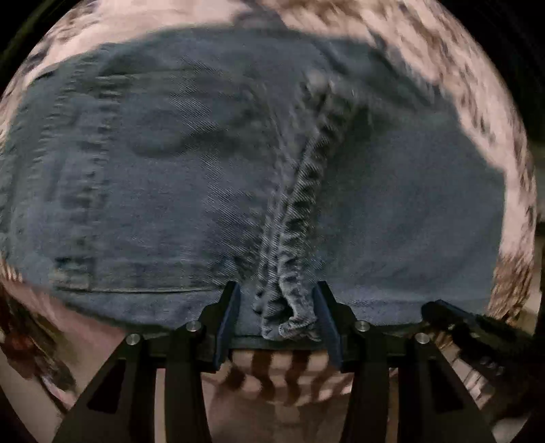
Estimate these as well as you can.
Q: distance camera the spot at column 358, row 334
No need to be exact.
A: It's about 3 in away.
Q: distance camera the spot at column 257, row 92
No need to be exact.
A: It's about 4 in away.
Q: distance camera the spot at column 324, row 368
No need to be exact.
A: It's about 5 in away.
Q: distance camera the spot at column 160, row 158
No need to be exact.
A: It's about 4 in away.
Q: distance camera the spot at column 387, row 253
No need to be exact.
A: It's about 6 in away.
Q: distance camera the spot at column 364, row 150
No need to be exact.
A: It's about 5 in away.
